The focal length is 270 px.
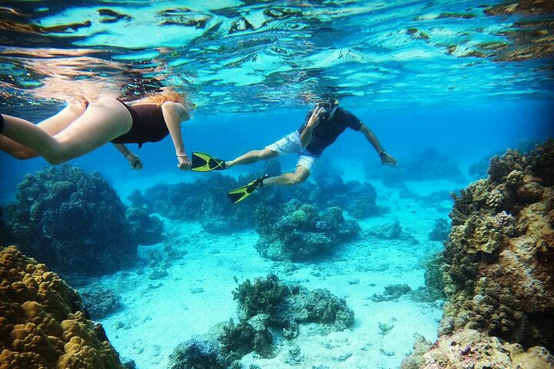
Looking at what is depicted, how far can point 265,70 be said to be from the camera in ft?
43.0

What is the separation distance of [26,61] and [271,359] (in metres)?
11.9

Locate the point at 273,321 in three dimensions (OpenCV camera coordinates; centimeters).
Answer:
(-9, 369, 738)

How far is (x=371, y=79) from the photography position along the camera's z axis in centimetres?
1677

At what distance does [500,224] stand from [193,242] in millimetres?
14083

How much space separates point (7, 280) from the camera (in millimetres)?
3053

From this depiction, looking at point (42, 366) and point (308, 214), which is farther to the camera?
point (308, 214)

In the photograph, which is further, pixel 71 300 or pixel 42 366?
pixel 71 300

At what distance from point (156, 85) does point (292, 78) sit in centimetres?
684

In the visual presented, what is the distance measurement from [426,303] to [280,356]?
474cm

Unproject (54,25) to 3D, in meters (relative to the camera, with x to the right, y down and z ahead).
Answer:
(-5.64, -4.02, 6.95)

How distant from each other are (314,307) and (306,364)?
1691mm

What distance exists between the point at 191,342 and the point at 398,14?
10.2m

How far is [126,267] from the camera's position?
13.0 meters

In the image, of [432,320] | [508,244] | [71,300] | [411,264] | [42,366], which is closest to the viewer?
[42,366]

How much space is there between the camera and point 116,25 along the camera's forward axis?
7.19 meters

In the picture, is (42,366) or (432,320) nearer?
(42,366)

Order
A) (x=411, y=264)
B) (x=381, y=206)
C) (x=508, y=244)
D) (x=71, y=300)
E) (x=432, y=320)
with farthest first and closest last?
(x=381, y=206) → (x=411, y=264) → (x=432, y=320) → (x=508, y=244) → (x=71, y=300)

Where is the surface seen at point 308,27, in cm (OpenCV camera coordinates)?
(95, -482, 840)

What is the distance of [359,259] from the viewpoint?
40.0 ft

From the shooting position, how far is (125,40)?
8.10m

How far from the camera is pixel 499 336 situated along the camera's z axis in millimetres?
4730

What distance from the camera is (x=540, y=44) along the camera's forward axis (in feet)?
37.6
